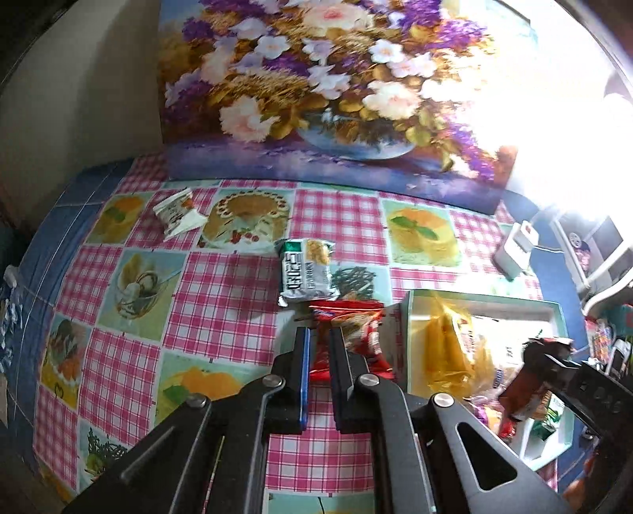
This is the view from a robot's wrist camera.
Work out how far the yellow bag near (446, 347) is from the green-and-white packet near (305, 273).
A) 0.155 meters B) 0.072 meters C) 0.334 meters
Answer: A) 0.155 meters
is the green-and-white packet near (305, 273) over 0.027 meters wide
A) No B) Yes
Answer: B) Yes
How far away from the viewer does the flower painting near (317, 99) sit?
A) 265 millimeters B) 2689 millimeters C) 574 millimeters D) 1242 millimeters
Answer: A) 265 millimeters
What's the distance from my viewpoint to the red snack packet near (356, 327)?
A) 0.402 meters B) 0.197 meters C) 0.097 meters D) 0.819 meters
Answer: B) 0.197 meters
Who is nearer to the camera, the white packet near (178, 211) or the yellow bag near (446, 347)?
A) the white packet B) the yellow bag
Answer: B) the yellow bag
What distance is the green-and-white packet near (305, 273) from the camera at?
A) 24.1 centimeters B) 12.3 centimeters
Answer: A) 24.1 centimeters
